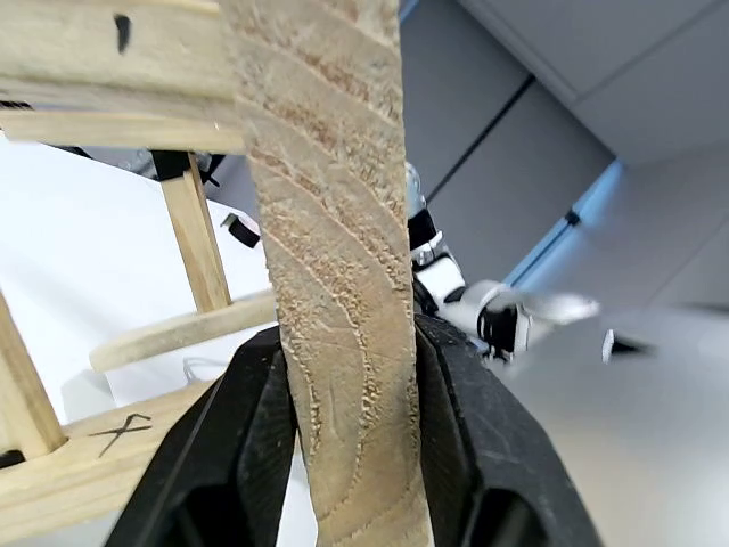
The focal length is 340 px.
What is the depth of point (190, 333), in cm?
25.3
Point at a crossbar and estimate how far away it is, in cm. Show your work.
Pixel: (172, 334)
Edges: (178, 315), (187, 345)
Size in pixels = √((187 - 178)² + (345 - 315)²) = 31 px
Actual size ≈ 2.3 cm
Distance = focal length · actual size / size in pixels = 340 · 2.3 / 31 = 25.2 cm
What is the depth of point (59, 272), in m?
0.34
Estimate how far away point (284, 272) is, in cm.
7.4
